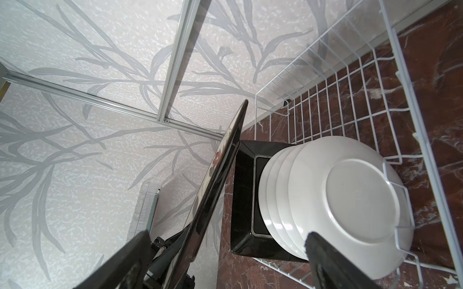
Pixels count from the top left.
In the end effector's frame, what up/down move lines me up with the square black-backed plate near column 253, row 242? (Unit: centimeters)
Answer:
The gripper should go 19.2 cm down.
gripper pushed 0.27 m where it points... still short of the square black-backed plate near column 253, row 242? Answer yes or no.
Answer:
No
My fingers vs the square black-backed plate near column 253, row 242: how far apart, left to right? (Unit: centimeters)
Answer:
My estimate is 5.3 cm to the right.
